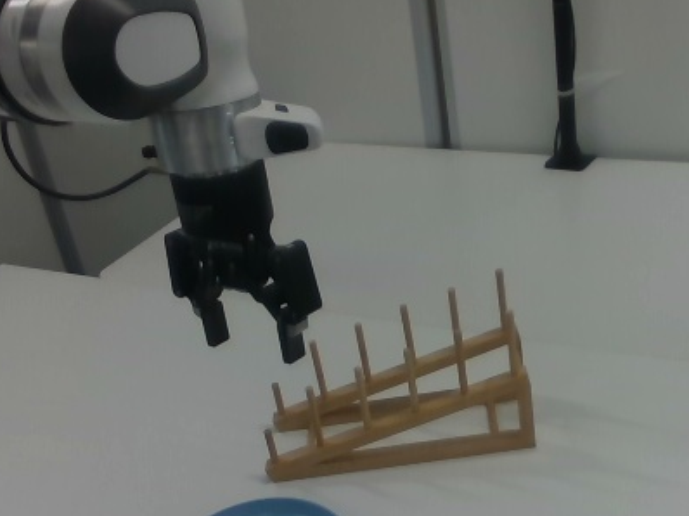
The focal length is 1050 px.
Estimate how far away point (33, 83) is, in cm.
70.2
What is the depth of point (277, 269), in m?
0.826
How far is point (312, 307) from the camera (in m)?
0.844
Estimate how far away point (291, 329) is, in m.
0.856
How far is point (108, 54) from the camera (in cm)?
67.7
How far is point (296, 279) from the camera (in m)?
0.828
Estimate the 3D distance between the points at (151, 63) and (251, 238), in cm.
17.1
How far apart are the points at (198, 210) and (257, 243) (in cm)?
5.2
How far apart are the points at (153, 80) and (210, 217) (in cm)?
13.5
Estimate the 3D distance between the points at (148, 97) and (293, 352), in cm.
24.5
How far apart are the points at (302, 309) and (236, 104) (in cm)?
16.3
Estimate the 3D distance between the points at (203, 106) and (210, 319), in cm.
20.5
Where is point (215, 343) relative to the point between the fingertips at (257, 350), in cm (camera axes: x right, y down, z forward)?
-3.9, -0.7, 1.9
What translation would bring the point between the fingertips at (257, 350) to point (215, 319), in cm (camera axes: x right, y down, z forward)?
-3.9, -2.8, 1.4
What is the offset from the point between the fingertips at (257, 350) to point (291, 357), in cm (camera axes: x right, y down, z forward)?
3.4, 0.7, -3.6
